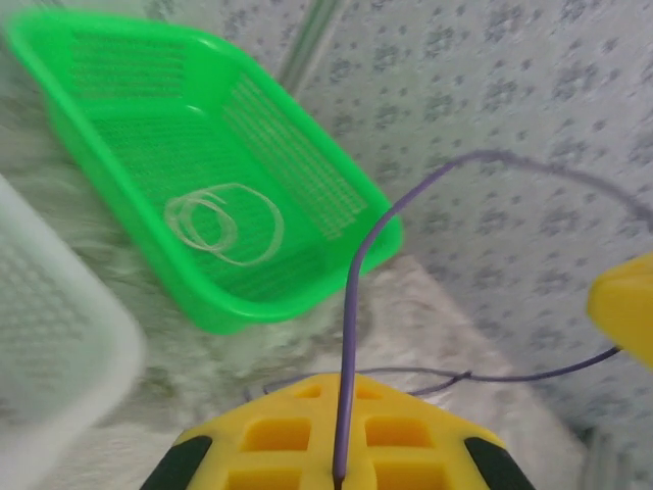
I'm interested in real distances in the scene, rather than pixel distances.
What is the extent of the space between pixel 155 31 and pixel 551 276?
58.6cm

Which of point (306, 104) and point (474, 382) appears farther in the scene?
point (306, 104)

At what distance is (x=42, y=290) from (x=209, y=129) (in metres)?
0.353

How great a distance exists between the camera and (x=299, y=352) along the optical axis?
38.9 cm

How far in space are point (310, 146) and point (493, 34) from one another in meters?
0.282

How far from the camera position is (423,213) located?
0.641 metres

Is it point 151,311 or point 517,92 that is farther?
point 517,92

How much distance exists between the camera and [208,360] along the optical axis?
1.111 ft

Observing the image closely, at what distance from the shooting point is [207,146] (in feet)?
1.668

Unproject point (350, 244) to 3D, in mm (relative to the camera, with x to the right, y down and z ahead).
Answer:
(22, -1, 472)

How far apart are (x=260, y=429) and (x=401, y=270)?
1.646 feet

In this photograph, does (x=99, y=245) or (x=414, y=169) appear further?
(x=414, y=169)

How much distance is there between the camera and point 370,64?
0.626 meters

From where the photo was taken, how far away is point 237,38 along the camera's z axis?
0.584m

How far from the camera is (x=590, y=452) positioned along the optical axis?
1.701ft

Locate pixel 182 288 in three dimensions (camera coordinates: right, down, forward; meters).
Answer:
(-0.118, 0.034, 0.316)

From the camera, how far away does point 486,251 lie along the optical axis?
1.955 feet

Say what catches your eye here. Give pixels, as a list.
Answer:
- purple cable (350, 306)
